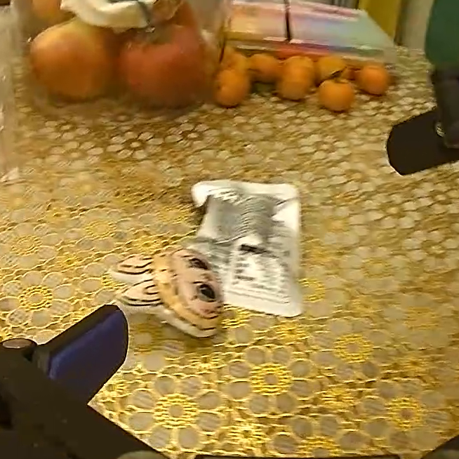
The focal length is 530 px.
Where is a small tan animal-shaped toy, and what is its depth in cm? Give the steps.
Location: (175, 288)
Endpoints: (115, 271), (222, 301)
Apparent size = sqrt((222 - 115)^2 + (301 - 271)^2) = 111 px
True size: about 5.5 cm
Distance = focal length * true size / apparent size = 530 * 5.5 / 111 = 26.3 cm
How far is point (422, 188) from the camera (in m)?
0.41
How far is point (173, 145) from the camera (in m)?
0.41
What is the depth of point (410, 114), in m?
0.52
